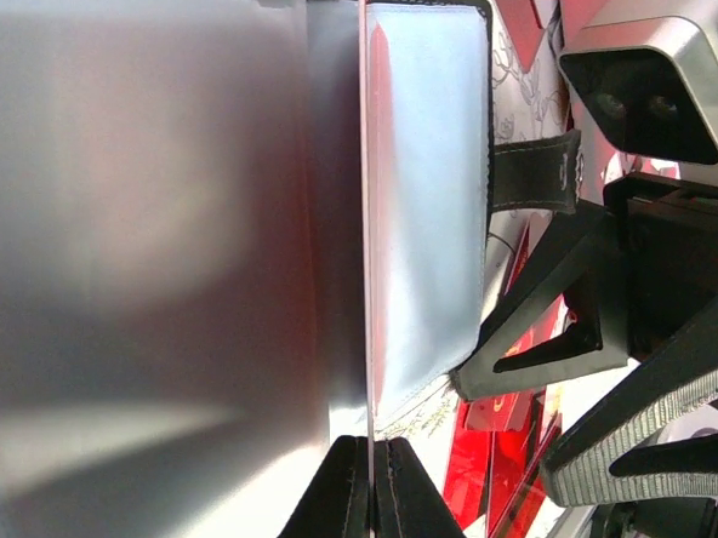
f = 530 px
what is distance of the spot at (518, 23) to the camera Around 16.4 cm.
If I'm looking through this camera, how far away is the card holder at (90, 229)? It's 7.3 cm away.
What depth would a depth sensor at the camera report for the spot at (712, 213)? 15.2 cm or so.
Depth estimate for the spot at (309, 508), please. The depth is 6.6 cm.
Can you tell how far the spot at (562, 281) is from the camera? 17.3 cm.
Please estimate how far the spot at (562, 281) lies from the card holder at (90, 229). About 14.5 cm, straight-line.
